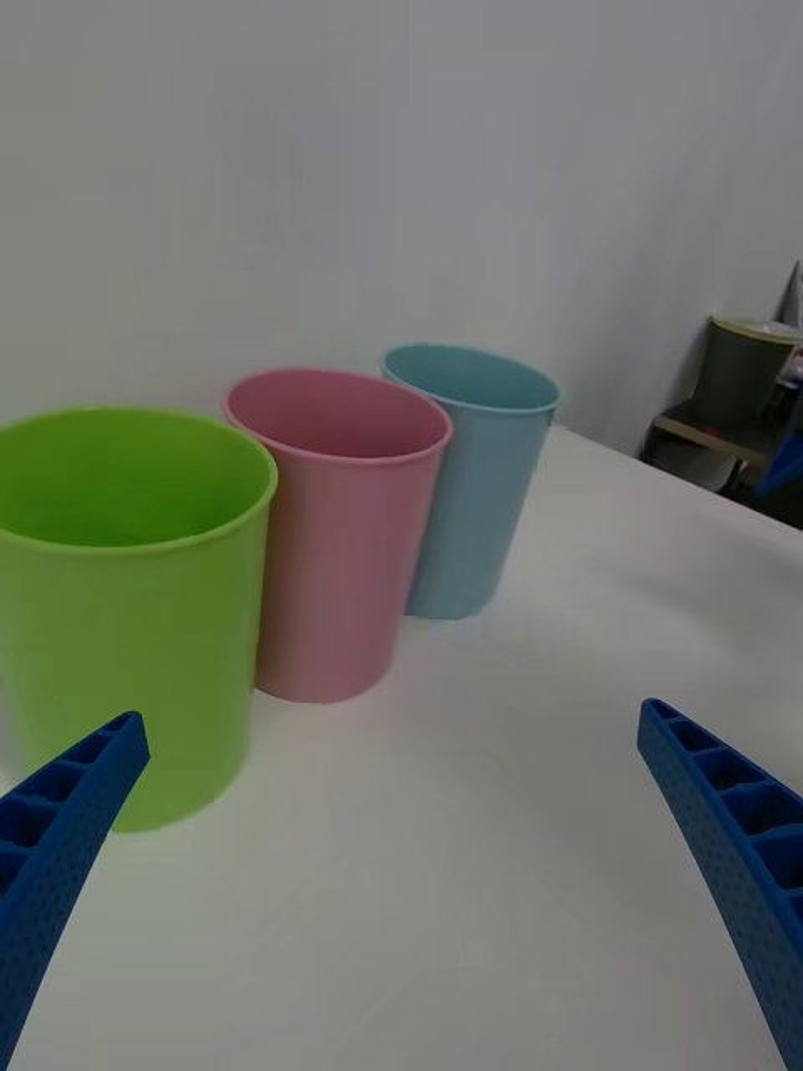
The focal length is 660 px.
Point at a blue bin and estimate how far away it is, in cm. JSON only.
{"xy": [501, 422], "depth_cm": 52.7}
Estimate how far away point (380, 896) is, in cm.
40.4
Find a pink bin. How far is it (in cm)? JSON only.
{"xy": [350, 511], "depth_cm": 42.7}
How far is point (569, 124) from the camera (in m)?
0.80
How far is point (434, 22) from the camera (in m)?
0.58
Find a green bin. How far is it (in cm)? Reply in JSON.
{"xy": [146, 563], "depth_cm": 30.2}
